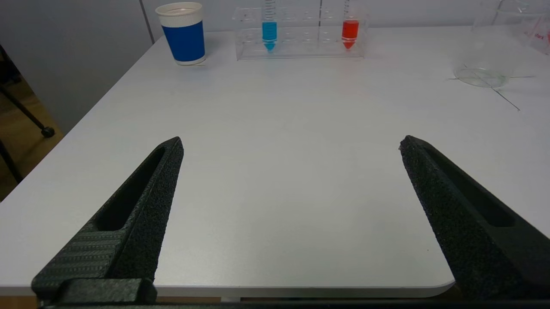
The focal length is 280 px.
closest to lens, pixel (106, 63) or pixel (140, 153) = pixel (140, 153)
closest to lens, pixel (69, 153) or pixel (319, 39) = pixel (69, 153)
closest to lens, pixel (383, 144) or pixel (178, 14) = pixel (383, 144)
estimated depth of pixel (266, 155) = 32.2 centimeters
